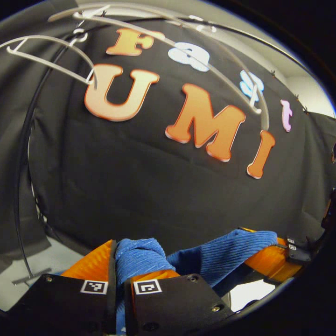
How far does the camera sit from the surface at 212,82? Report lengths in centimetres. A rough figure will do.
57cm
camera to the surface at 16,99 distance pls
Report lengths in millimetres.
324mm
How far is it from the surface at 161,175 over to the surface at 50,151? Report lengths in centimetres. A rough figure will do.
58cm
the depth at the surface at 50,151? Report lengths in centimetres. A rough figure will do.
58cm
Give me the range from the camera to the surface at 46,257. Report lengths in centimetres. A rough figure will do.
55cm
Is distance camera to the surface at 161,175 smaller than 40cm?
no
